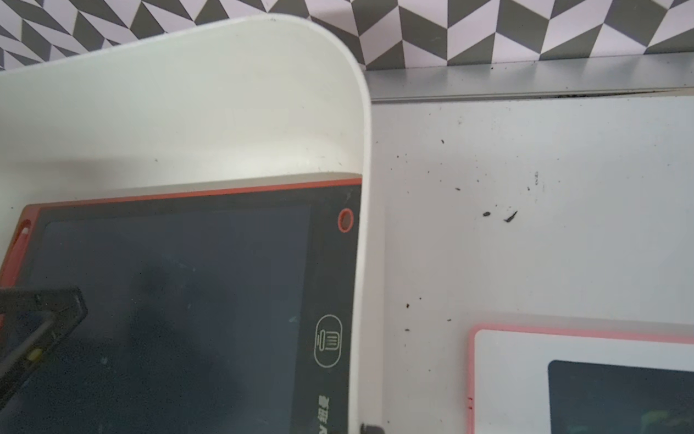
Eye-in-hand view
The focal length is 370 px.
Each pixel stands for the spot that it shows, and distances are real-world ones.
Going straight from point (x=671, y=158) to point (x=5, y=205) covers 374 mm.
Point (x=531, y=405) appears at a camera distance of 152 mm.
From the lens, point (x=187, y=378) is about 149 mm away.
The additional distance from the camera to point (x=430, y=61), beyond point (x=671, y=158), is 40 mm.
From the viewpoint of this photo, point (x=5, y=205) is 222 mm away.
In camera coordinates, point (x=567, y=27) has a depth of 202 mm.
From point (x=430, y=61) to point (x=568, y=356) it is 161 mm.
